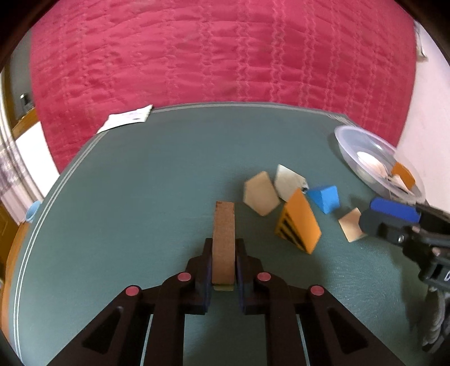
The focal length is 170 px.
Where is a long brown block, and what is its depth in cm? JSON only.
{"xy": [223, 233], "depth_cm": 10.7}
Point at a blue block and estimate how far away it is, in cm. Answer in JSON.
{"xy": [324, 197], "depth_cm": 16.6}
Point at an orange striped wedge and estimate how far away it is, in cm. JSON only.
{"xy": [299, 225], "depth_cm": 12.9}
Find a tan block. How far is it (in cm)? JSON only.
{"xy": [260, 192], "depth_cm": 16.6}
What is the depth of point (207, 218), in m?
0.168
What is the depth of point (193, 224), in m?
0.162
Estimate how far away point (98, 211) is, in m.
0.171
